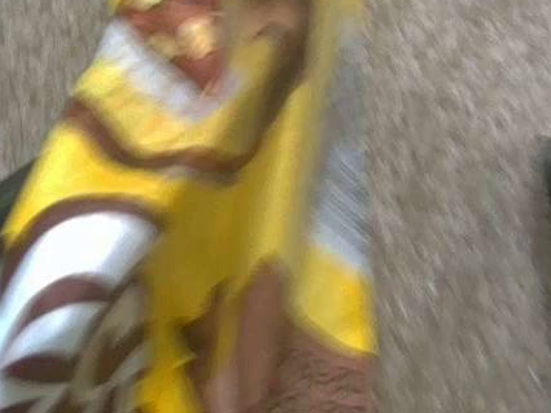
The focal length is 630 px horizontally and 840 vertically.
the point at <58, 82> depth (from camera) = 12cm
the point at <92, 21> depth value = 13cm
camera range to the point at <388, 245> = 12cm
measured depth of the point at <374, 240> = 12cm
